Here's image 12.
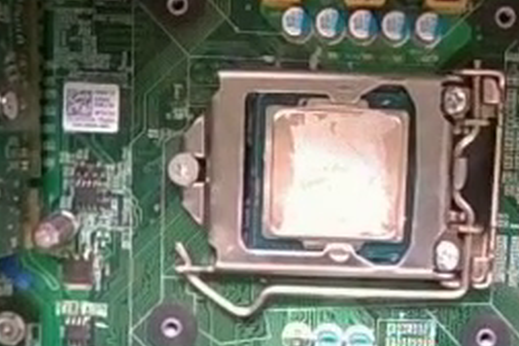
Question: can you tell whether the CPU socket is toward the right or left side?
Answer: right

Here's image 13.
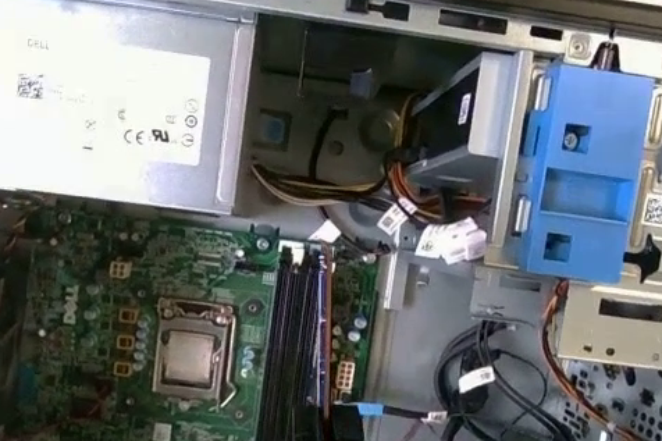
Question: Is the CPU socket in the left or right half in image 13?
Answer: left

